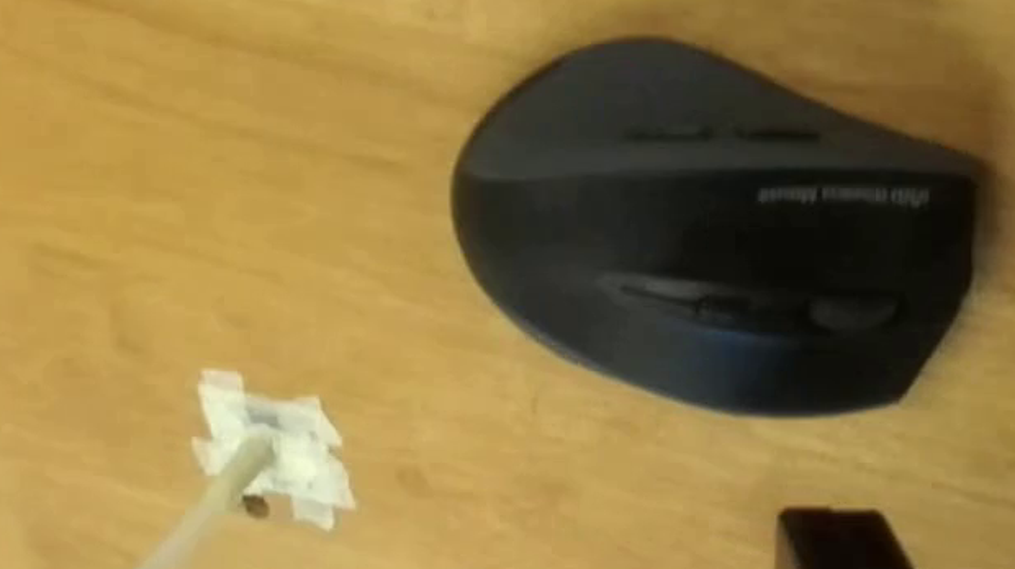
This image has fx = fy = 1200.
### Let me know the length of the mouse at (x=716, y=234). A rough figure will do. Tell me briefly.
My estimate is 10 centimetres.

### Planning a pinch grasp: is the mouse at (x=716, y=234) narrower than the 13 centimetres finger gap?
yes

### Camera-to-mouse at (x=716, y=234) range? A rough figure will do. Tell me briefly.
About 21 centimetres from the camera.

